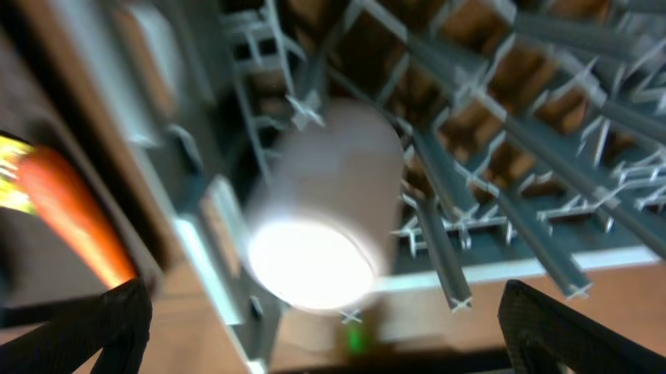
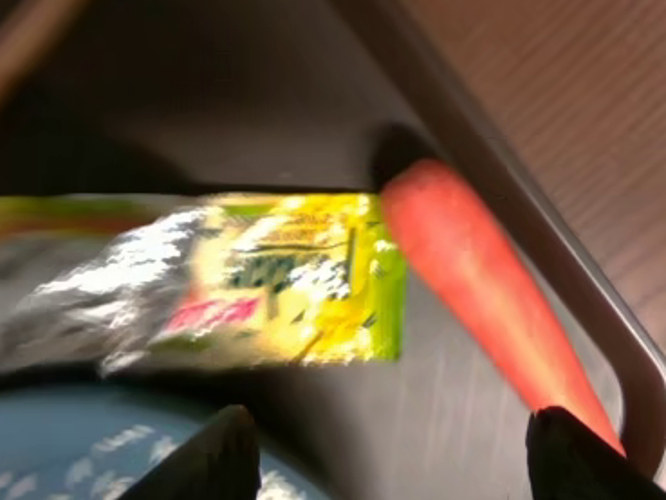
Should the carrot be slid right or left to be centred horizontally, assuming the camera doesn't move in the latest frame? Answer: left
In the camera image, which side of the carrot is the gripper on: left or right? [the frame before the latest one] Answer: right
